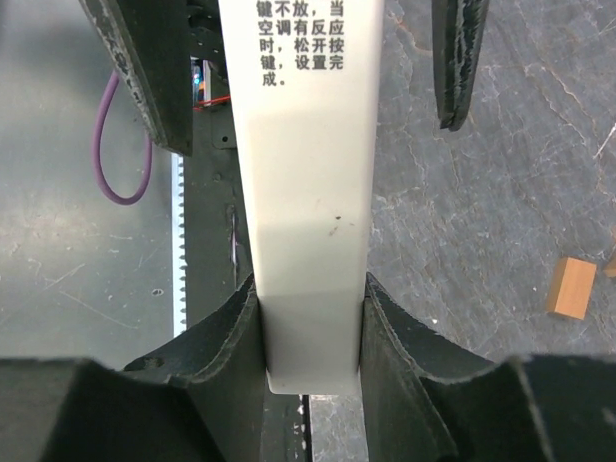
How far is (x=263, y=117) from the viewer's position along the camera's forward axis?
0.084 meters

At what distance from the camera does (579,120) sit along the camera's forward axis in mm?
411

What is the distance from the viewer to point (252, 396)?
10.9 centimetres

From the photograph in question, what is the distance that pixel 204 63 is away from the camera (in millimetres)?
469

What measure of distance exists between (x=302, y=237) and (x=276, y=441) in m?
0.368

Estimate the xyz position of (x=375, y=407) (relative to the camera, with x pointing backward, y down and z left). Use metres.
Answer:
(-0.106, 0.044, -0.017)

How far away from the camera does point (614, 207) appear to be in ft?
1.297

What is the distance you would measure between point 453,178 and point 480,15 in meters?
0.358

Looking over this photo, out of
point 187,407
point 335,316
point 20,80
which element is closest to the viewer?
point 187,407

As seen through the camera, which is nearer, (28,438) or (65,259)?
(28,438)

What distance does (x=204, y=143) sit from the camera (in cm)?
45.8

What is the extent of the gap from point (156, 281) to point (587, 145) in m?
0.448

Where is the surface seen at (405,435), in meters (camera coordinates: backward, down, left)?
(-0.071, 0.034, -0.016)

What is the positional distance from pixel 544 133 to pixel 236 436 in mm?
430

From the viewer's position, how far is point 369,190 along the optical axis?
0.094 meters

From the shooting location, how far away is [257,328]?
0.117 m

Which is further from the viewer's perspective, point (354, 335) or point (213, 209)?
point (213, 209)

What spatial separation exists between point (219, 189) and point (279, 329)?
34.7 centimetres

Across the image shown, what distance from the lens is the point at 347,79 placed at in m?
0.079

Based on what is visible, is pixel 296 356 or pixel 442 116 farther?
pixel 296 356

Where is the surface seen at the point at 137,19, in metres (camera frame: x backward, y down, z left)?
(-0.092, -0.045, 0.036)

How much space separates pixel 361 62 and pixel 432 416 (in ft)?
0.192

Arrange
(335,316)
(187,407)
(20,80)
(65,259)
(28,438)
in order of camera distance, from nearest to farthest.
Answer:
1. (28,438)
2. (187,407)
3. (335,316)
4. (65,259)
5. (20,80)
